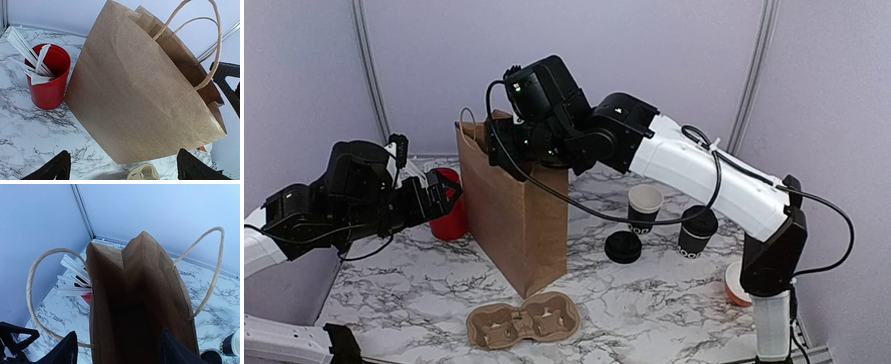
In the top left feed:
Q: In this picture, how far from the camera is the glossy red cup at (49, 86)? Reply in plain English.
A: It's 8.9 inches away.
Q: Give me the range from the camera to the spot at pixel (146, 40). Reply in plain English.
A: 5.5 inches.
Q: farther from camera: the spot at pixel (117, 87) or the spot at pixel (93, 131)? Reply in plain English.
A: The farther one is the spot at pixel (93, 131).
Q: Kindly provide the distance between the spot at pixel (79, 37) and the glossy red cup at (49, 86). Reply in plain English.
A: I'd say 15.2 inches.
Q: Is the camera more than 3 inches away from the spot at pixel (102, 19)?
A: yep
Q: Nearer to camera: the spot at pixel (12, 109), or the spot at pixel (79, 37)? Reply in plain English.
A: Looks like the spot at pixel (12, 109).
